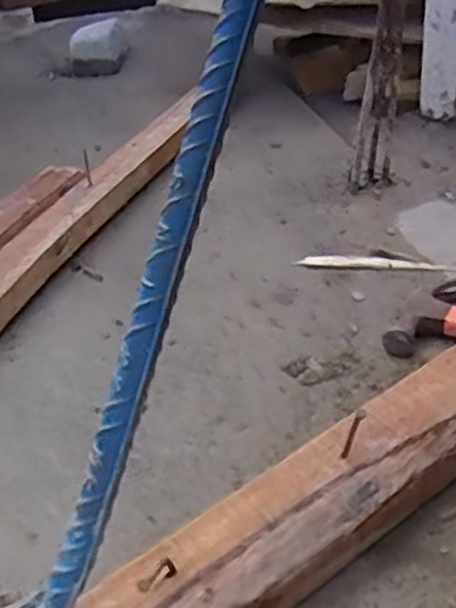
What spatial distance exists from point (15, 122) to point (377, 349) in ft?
2.875

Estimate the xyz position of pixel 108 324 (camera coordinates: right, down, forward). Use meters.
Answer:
(-0.131, 0.021, 0.814)

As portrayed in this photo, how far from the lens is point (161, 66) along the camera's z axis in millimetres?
1488

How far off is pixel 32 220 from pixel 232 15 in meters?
0.609

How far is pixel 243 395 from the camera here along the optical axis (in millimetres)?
714

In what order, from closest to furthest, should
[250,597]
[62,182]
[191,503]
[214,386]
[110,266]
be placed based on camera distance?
[250,597]
[191,503]
[214,386]
[110,266]
[62,182]

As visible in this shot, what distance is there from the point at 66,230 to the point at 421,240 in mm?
424

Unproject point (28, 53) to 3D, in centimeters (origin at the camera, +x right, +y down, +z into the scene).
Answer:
(-45.9, -57.2, 161.6)

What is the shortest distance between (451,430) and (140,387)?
283 mm

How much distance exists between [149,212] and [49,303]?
0.727ft

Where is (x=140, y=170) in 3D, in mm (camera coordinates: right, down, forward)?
(-123, -189, 1028)

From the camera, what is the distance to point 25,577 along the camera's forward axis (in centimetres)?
57.7

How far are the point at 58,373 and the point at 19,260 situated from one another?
0.546ft

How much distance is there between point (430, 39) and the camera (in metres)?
1.095

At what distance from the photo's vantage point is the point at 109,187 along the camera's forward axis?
0.979 meters

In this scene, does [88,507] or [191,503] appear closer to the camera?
[88,507]

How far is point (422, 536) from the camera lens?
587 millimetres

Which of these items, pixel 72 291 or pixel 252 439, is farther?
pixel 72 291

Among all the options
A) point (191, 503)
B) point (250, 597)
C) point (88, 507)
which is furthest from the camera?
point (191, 503)

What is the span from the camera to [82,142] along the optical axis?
1.284 meters

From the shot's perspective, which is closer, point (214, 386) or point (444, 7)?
point (214, 386)

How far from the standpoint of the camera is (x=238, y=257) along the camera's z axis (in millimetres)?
870

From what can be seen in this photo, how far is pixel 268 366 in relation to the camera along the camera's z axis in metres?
0.743
